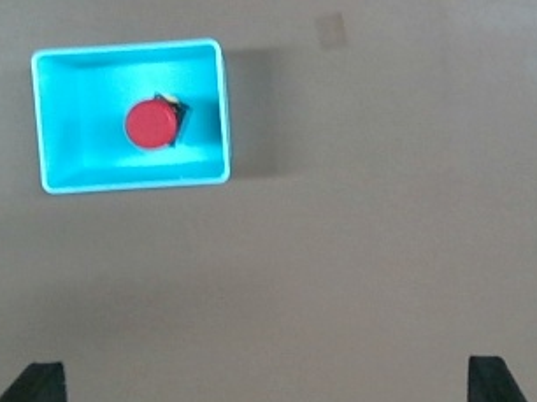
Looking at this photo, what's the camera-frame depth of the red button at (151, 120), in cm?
about 50.5 cm
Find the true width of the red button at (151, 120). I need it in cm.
about 3.9 cm
